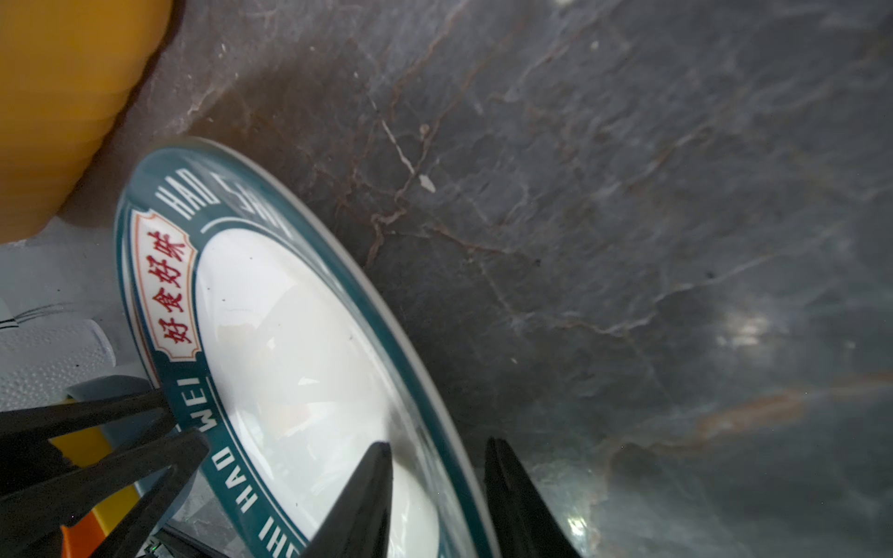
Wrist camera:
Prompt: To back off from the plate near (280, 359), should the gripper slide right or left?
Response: right

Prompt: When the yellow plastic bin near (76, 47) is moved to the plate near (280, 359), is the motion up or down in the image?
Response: down

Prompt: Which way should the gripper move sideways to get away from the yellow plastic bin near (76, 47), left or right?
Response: right

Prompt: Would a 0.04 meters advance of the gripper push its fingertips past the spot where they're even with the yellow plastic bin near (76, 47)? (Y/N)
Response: N

